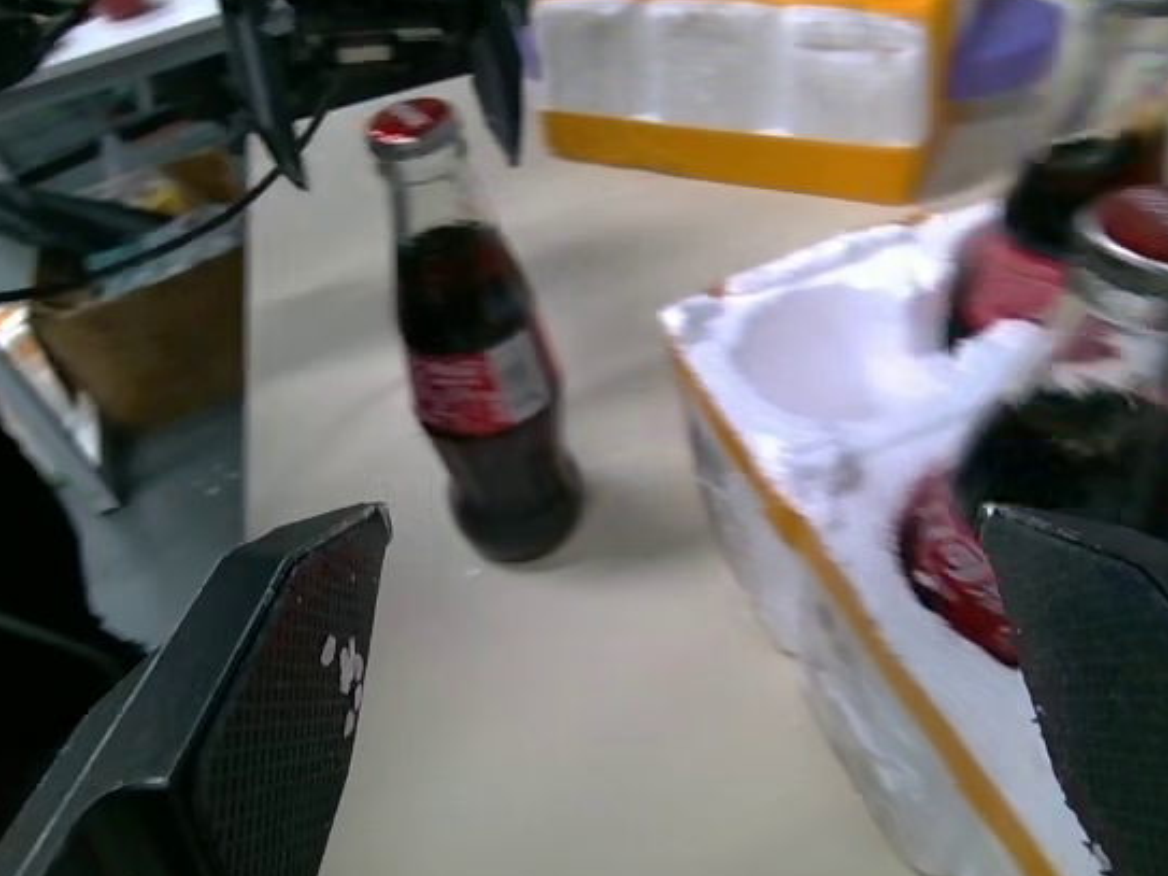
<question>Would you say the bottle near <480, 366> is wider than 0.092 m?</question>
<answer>no</answer>
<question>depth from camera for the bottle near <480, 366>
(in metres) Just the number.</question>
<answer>0.282</answer>
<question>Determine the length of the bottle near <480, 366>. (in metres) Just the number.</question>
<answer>0.173</answer>
